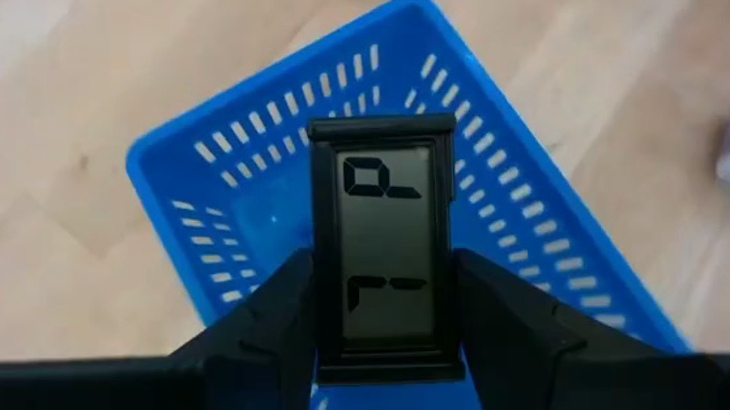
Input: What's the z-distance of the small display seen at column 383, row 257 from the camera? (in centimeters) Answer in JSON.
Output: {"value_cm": 9.7}
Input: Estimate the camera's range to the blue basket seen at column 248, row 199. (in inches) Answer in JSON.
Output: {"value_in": 7.9}
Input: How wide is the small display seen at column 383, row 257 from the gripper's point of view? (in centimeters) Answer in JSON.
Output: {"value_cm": 3.1}
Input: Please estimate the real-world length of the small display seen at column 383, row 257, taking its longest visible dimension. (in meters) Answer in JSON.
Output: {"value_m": 0.060}
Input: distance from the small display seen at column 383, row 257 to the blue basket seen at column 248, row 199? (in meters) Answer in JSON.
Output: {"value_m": 0.117}
